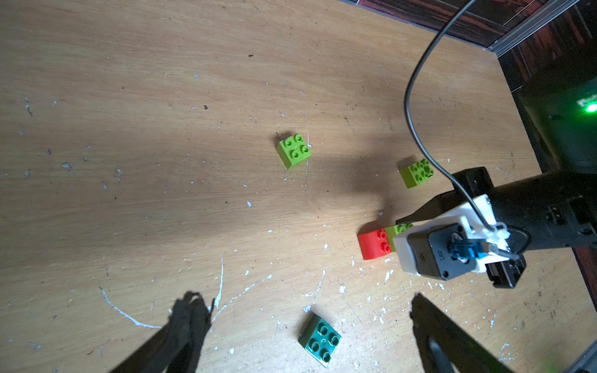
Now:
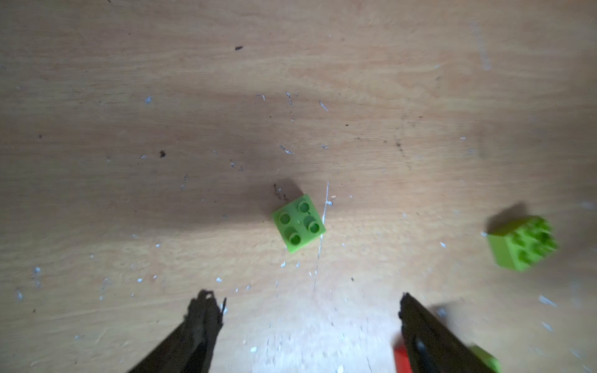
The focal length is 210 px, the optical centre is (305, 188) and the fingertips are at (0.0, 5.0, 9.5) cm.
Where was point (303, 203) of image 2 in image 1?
[297, 136]
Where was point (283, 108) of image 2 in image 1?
[278, 90]
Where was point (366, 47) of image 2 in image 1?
[323, 65]
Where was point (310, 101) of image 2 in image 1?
[294, 89]
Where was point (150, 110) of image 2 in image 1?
[197, 82]
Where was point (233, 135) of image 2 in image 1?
[250, 102]
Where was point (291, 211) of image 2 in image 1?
[292, 140]
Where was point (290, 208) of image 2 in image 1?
[290, 139]
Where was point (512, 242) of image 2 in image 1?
[412, 171]
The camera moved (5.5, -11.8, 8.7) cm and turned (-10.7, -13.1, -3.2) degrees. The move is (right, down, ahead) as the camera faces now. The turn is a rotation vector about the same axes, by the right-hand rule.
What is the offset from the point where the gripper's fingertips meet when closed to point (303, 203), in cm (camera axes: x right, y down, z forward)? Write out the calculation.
Same point in image 1: (297, 136)
Lens distortion: small
Without the rotation = (297, 136) rotated by (10.7, 13.1, 3.2) degrees = (351, 91)
Disparity in y = 91 - 203 = -112 px
Pixels from centre = 91 - 188 = -97 px
Depth = (focal length · move down - pixels from centre · move ahead) / disparity = (210 · (-11.8) - (-97) · 8.7) / (-112) = (-2478 - (-843.9)) / (-112) = -1634.1 / (-112) = 14.6 cm
Right of the camera ≈ -0.2 cm
Down from the camera ≈ 0.9 cm
Offset = (right, down, depth) - fingertips = (-0.2, 0.9, 14.6) - (0.0, 5.0, 9.5) = (-0.2, -4.1, 5.1) cm
Would the fingertips close on that exact spot? no
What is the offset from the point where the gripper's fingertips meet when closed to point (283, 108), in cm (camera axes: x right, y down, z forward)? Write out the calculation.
Same point in image 1: (278, 90)
Lens distortion: small, but non-square pixels can throw off triangulation
Depth ≈ 18.0 cm
Right of the camera ≈ -1.9 cm
Down from the camera ≈ -6.5 cm
Offset = (right, down, depth) - fingertips = (-1.9, -6.5, 18.0) - (0.0, 5.0, 9.5) = (-1.9, -11.5, 8.5) cm
Would the fingertips close on that exact spot? no
